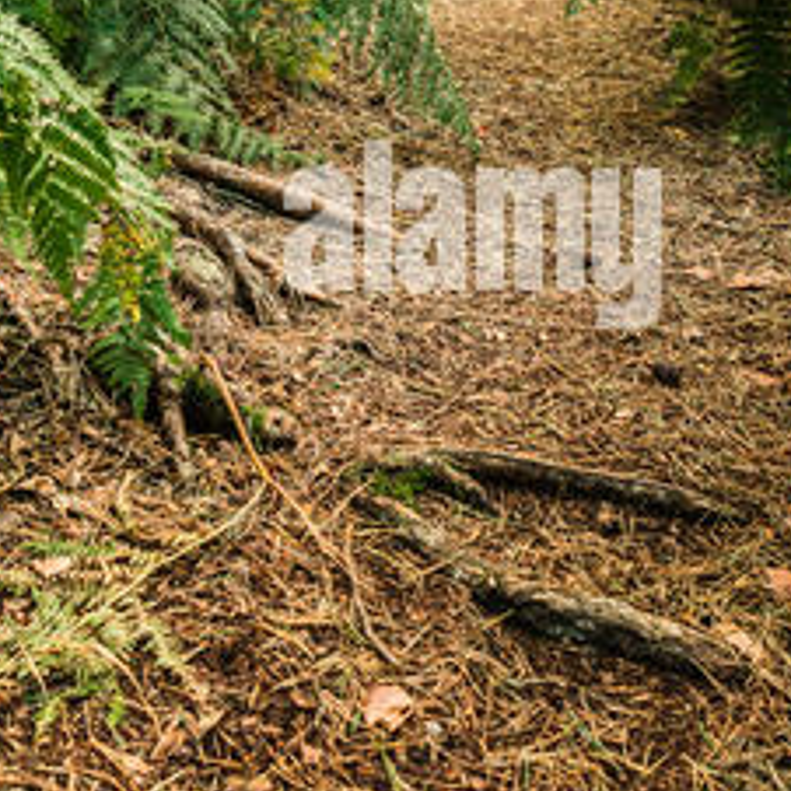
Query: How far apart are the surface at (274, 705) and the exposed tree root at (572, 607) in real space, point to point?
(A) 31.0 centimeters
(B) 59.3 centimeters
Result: (A) 31.0 centimeters
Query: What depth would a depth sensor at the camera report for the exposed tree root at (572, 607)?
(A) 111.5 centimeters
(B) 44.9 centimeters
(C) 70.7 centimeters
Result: (A) 111.5 centimeters
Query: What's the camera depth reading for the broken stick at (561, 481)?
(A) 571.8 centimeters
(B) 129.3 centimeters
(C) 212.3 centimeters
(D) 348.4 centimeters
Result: (B) 129.3 centimeters
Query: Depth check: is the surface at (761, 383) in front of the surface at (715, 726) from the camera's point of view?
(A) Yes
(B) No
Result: (B) No
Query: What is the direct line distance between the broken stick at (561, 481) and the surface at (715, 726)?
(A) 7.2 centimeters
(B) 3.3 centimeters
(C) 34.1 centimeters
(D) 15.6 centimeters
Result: (C) 34.1 centimeters
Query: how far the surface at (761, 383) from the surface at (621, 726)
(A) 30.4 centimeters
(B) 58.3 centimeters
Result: (B) 58.3 centimeters
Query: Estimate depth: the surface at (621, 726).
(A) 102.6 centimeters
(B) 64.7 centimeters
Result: (A) 102.6 centimeters
